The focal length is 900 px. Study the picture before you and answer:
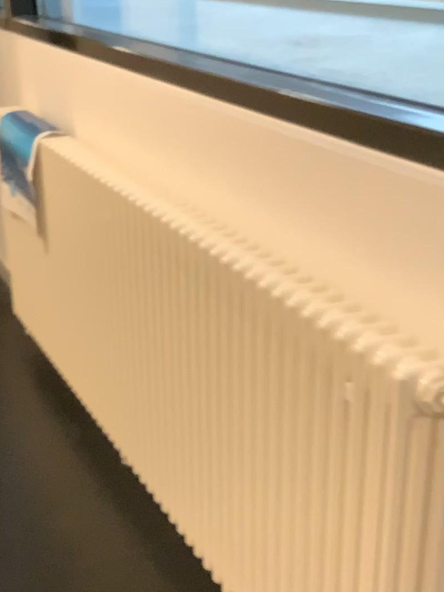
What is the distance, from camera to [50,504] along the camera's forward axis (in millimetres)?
2321

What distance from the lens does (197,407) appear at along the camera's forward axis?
186cm

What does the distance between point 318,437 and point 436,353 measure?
0.26 m

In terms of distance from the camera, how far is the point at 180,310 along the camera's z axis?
186 cm

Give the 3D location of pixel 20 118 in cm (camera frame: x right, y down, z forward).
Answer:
(-67, -60, 300)

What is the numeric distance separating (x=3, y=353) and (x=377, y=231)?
2116 millimetres

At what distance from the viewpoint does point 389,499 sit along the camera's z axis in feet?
4.13

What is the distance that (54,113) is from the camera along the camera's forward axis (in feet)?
9.21

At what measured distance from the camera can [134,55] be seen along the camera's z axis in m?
2.26

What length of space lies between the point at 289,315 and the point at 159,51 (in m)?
1.06

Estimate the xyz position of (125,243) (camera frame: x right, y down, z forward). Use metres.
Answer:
(-0.23, -0.12, 2.10)

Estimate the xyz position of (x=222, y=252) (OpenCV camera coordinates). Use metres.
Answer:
(0.00, -0.08, 1.64)

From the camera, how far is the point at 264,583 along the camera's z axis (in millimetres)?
1700

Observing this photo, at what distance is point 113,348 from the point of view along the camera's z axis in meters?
2.32

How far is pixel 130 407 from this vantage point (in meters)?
2.28

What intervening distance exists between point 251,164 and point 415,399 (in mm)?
670
